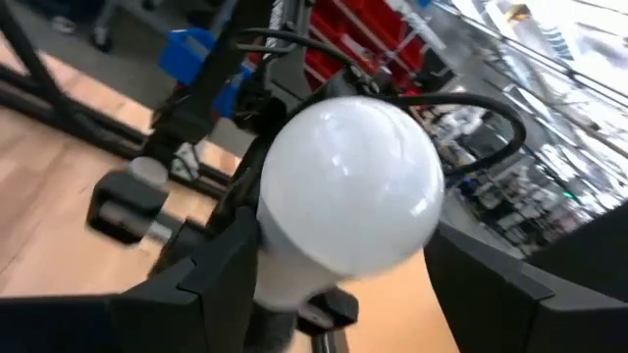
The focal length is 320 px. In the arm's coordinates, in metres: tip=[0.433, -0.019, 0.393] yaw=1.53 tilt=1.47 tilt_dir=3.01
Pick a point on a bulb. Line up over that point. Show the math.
Bulb: pixel (348, 186)
Where the gripper would land: (346, 231)
Offset right in the picture ≈ -0.017 m
Offset up in the picture ≈ -0.012 m (as if seen from straight overhead; perspective puts the point's pixel above the landing spot)
Picture right, in the arm's axes = (cos(yaw), sin(yaw)) = (cos(1.53), sin(1.53)) = (0.041, 0.999)
Picture up, in the arm's axes = (-sin(yaw), cos(yaw)) = (-0.999, 0.041)
Move = offset right × picture right + offset up × picture up = -0.017 × (0.041, 0.999) + (-0.012) × (-0.999, 0.041) = (0.011, -0.017) m
Goal = tip + move = (0.433, -0.019) + (0.011, -0.017) = (0.444, -0.036) m
Length of the move = √(0.011² + (-0.017)²) = 0.02025 m
Lined up already (within 0.02 m)? 0.02025 ≥ 0.02, so no
